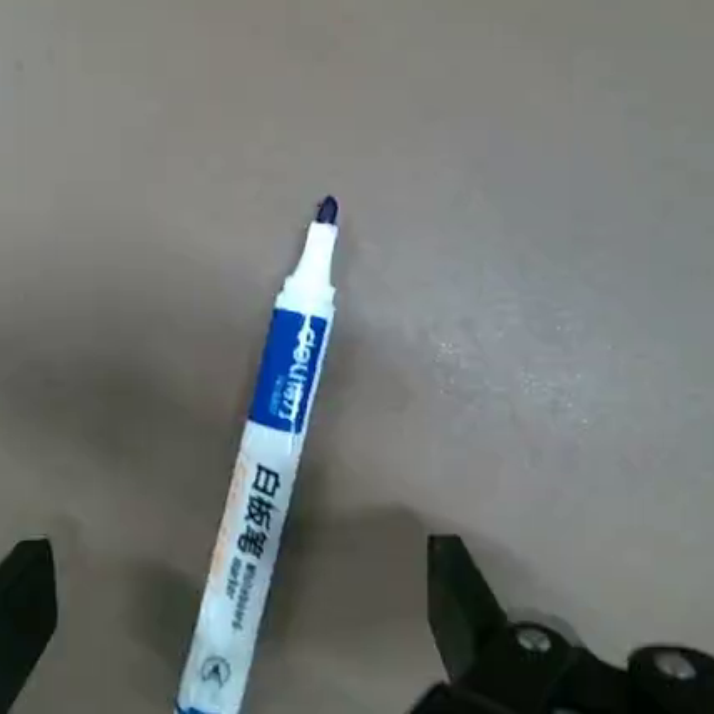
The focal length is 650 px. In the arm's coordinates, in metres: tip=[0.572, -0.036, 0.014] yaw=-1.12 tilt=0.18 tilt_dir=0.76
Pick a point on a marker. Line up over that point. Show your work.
Marker: pixel (292, 356)
Where the gripper would land: (247, 542)
Offset right in the image ≈ 0.012 m
Offset up in the image ≈ 0.044 m
Image right, in the arm's axes = (cos(yaw), sin(yaw)) = (cos(-1.12), sin(-1.12)) = (0.436, -0.900)
Image up, in the arm's axes = (-sin(yaw), cos(yaw)) = (0.900, 0.436)
Move = offset right × image right + offset up × image up = 0.012 × (0.436, -0.900) + 0.044 × (0.900, 0.436) = (0.045, 0.008) m
Goal = tip + move = (0.572, -0.036) + (0.045, 0.008) = (0.617, -0.028) m
Distance to move = √(0.045² + 0.008²) = 0.046 m
Lined up before the move (within 0.02 m)? 0.046 ≥ 0.02, so no
